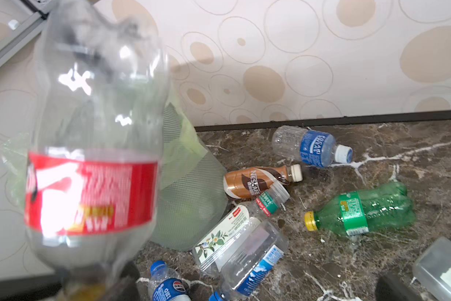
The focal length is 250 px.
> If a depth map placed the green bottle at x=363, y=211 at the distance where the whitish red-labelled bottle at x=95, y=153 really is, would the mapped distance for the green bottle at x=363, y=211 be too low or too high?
Too low.
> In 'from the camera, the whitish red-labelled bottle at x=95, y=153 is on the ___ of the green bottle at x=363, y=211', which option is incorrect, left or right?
Right.
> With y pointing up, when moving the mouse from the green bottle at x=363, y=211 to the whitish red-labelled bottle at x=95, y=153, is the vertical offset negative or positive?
Positive.
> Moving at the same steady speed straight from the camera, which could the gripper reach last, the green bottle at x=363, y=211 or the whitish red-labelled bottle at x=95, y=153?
The green bottle.
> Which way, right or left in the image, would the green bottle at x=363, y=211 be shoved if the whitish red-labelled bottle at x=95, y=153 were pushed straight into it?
Right.
